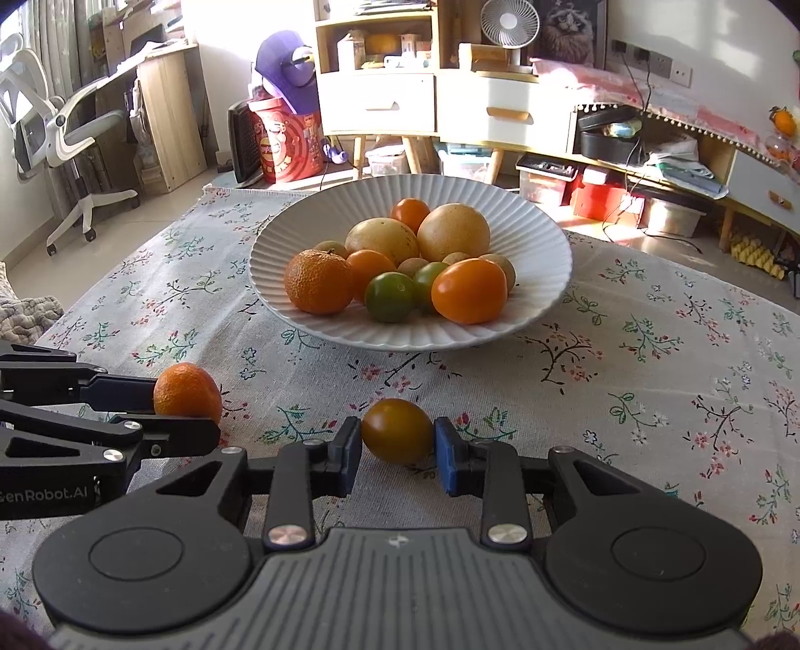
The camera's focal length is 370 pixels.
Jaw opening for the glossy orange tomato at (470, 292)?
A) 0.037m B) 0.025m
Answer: A) 0.037m
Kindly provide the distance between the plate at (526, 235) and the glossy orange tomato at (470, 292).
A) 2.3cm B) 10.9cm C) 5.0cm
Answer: B) 10.9cm
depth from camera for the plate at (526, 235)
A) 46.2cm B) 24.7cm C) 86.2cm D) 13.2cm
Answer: B) 24.7cm
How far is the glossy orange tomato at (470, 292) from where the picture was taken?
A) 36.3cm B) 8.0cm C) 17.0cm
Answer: C) 17.0cm
